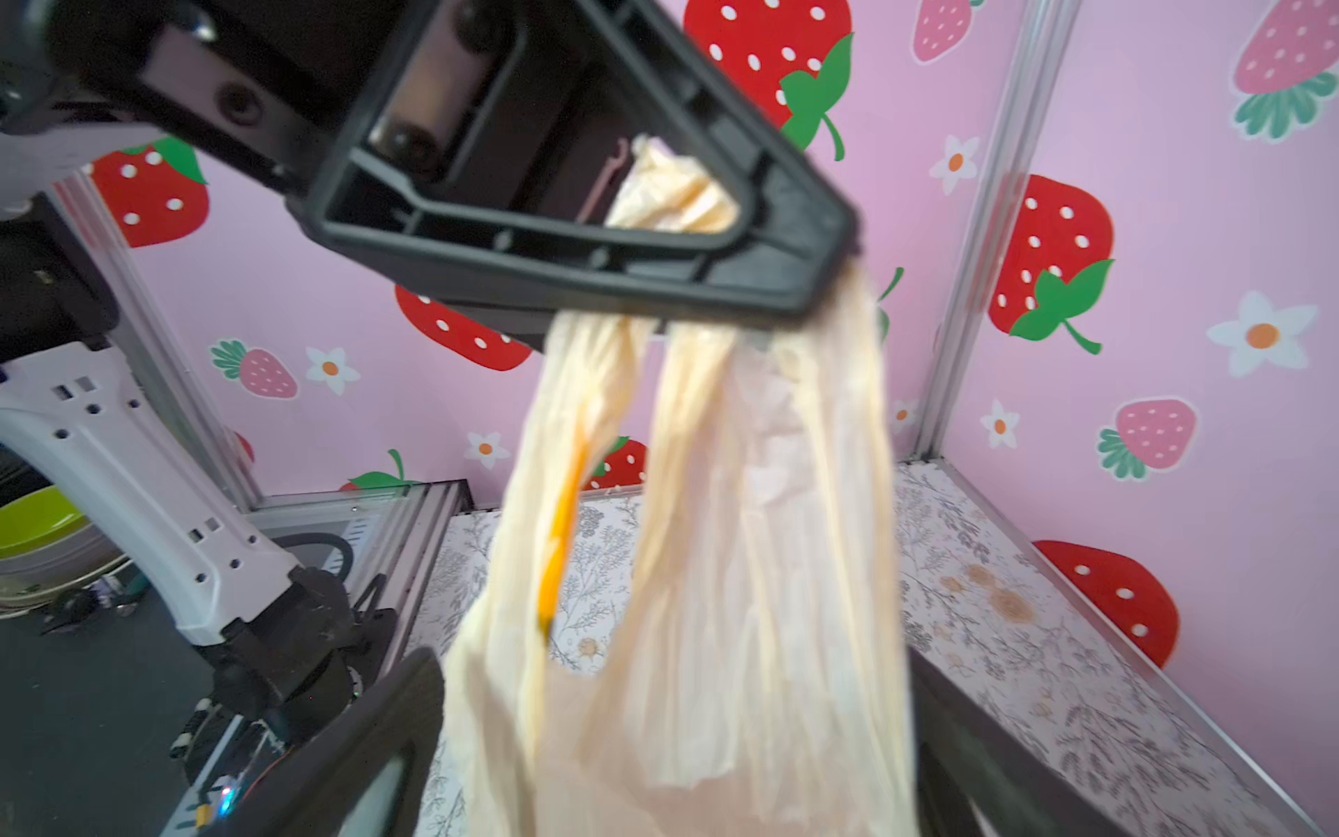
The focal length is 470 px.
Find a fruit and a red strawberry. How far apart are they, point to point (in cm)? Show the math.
Fruit: at (1057, 259), depth ≈ 53.3 cm
Red strawberry: at (150, 181), depth ≈ 48.8 cm
Gap across the image ≈ 98.8 cm
Depth gap = 53.3 - 48.8 = 4.5 cm
Distance = √(gap across the image² + depth gap²) = √(98.8² + 4.5²) = 98.9 cm
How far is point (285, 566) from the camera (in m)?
0.357
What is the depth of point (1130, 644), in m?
0.473
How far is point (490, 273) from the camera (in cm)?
7.3
